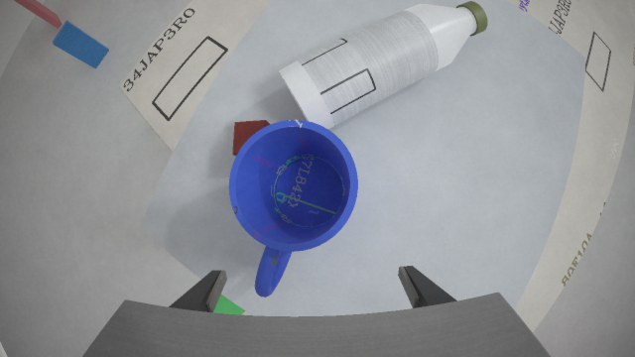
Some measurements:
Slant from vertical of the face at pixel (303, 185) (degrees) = 90
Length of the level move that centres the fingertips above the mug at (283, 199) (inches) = 1.8
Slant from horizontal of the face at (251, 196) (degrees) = 86
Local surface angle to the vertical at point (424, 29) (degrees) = 78
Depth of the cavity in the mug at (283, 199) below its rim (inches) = 2.5
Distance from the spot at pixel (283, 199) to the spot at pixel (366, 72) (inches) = 4.4
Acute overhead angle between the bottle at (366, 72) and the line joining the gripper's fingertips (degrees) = 28
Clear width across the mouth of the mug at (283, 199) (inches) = 2.5
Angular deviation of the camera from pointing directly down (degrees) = 10
